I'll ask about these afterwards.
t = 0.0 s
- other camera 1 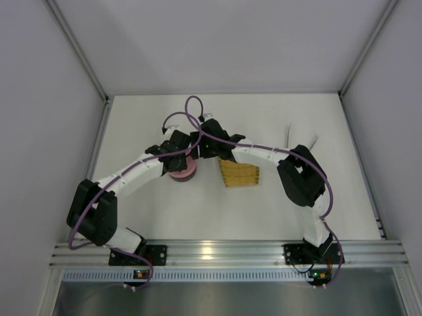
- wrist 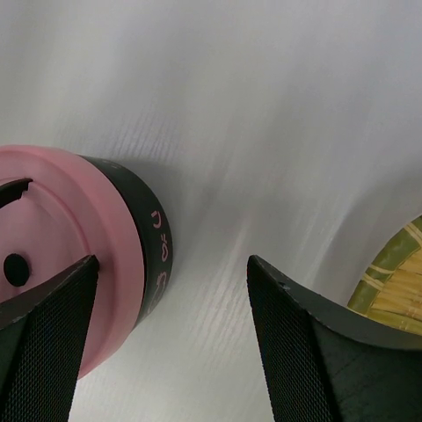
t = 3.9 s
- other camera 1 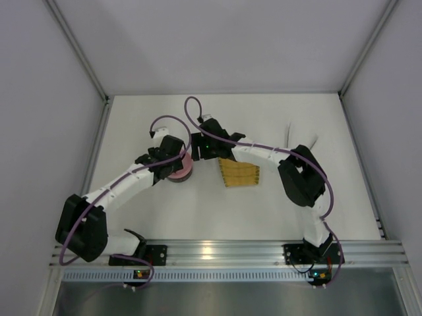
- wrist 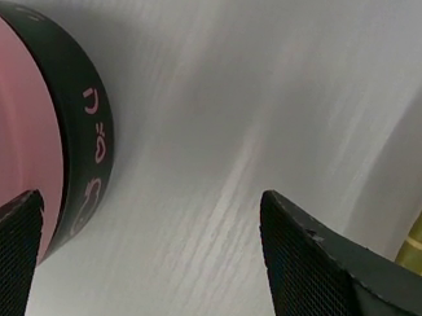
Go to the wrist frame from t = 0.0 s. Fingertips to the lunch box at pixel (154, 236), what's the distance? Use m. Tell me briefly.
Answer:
0.037 meters, roughly.
